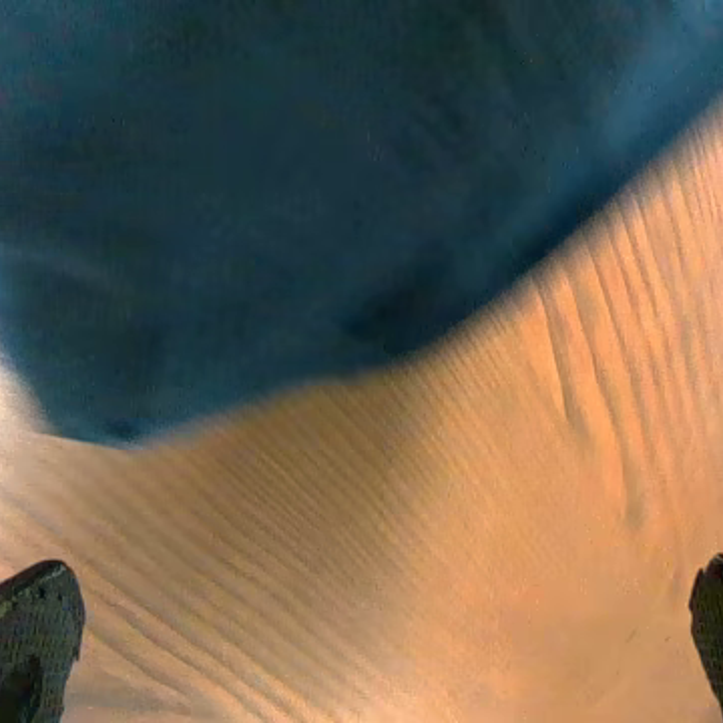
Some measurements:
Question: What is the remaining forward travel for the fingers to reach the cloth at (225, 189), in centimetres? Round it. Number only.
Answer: 11

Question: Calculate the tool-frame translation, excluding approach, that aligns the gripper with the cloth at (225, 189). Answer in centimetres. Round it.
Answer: 4 left and 4 up

